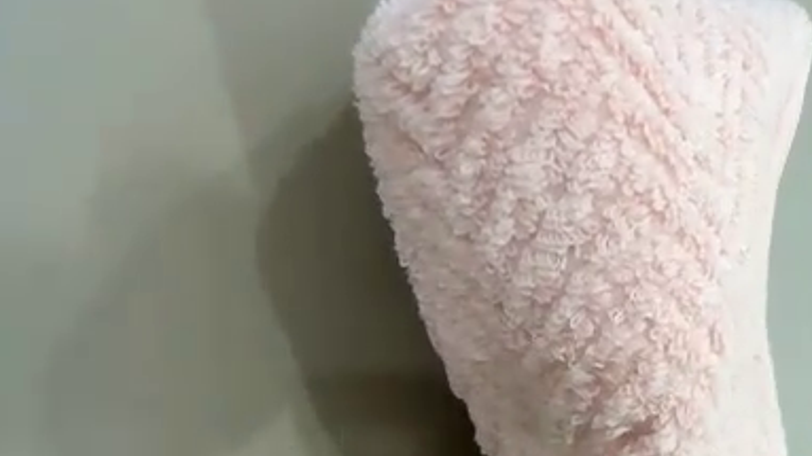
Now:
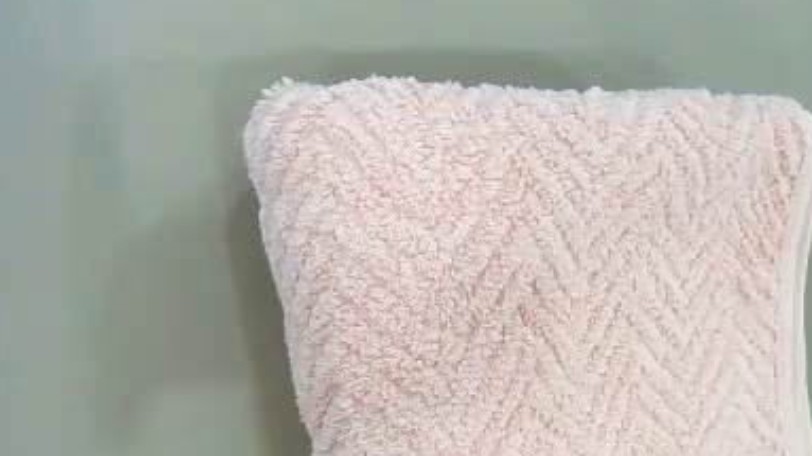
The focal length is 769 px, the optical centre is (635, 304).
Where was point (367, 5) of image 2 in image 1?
out of view
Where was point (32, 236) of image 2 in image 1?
out of view
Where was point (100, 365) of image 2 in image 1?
out of view
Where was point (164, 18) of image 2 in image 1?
out of view
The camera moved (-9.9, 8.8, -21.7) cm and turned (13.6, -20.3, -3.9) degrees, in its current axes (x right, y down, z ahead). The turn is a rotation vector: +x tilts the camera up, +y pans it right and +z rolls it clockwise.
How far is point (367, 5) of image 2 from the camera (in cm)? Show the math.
Match in image 1: out of view, so can't triangulate
Estimated depth ≈ 23.5 cm
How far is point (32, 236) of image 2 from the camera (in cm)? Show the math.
Match in image 1: out of view, so can't triangulate
Estimated depth ≈ 16.5 cm
